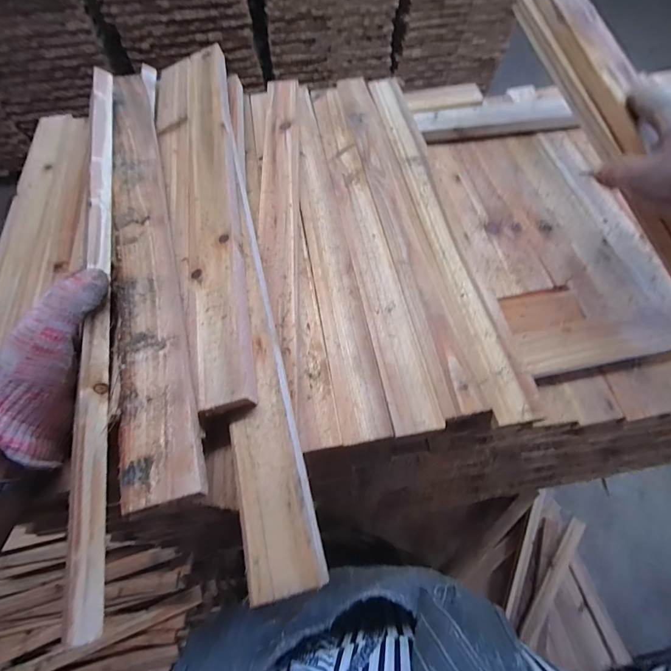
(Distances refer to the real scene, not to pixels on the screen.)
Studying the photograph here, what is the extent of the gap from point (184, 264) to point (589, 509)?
2709mm

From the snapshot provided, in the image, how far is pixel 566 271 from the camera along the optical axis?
404 millimetres

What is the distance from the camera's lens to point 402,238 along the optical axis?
388 millimetres

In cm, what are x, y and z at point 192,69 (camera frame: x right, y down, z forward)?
(-18.6, -34.5, 46.5)

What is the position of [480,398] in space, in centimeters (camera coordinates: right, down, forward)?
(12.0, 5.2, 30.5)

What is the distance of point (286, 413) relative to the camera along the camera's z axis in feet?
0.788

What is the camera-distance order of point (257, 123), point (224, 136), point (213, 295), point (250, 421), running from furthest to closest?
1. point (257, 123)
2. point (224, 136)
3. point (213, 295)
4. point (250, 421)

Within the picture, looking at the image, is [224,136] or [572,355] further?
[224,136]

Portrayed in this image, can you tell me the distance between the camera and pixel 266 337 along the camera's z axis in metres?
0.270

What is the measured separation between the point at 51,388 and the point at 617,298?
515 mm

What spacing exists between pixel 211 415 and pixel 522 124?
1.795 ft

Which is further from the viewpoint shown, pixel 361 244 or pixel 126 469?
pixel 361 244

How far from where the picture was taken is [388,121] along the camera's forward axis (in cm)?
48.3

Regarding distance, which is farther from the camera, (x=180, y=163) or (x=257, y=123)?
(x=257, y=123)

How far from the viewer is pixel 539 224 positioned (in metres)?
0.437

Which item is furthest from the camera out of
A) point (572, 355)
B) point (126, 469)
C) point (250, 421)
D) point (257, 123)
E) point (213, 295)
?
point (257, 123)

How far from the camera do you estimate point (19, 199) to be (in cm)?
43.7

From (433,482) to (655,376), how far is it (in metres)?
0.256

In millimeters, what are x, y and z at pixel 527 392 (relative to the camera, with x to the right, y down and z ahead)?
(158, 47, 306)

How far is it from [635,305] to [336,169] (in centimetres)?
35.6

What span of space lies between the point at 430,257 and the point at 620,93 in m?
0.230

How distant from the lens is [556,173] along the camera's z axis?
1.560 feet

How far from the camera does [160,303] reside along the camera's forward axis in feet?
0.865
